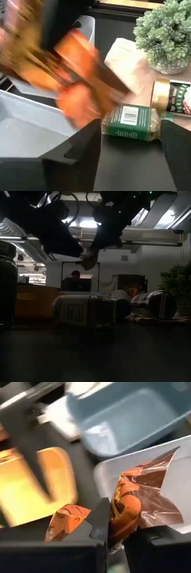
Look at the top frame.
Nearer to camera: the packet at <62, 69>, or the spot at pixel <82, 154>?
the spot at pixel <82, 154>
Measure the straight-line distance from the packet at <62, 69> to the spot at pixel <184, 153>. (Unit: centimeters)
approx. 9.2 cm
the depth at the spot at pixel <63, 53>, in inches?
approx. 4.6 in
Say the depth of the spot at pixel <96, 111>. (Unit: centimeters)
approx. 12.4 cm
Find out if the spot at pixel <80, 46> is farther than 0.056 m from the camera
yep
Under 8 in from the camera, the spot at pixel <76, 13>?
yep
